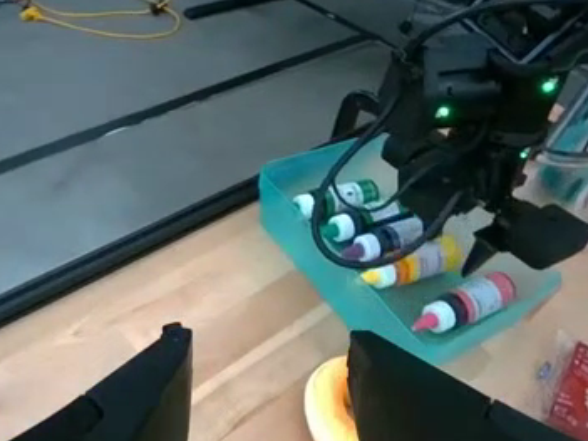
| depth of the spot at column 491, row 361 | 0.528 meters |
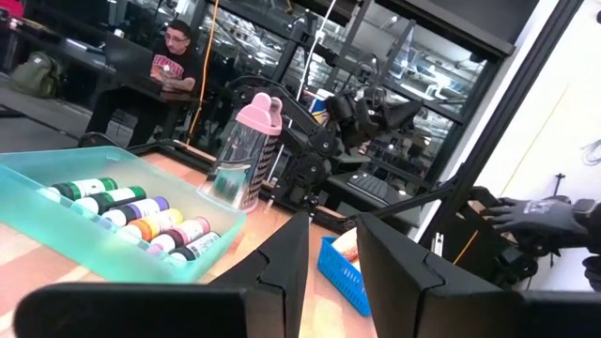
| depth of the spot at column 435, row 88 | 3.462 meters |
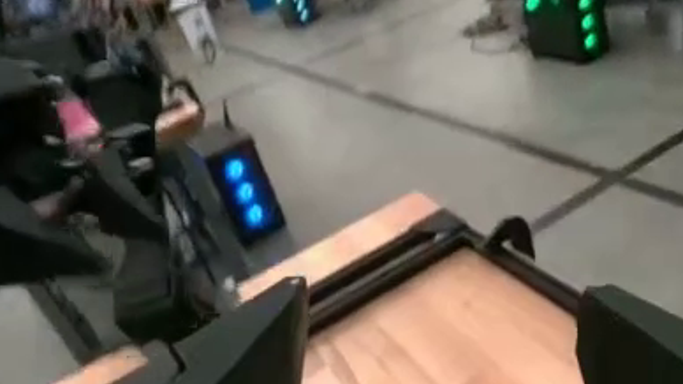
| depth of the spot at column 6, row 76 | 0.355 meters |
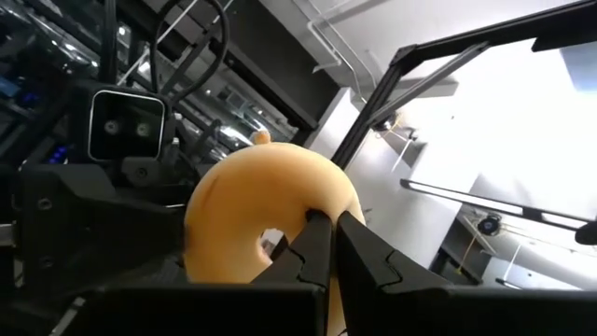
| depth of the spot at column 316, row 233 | 0.084 meters |
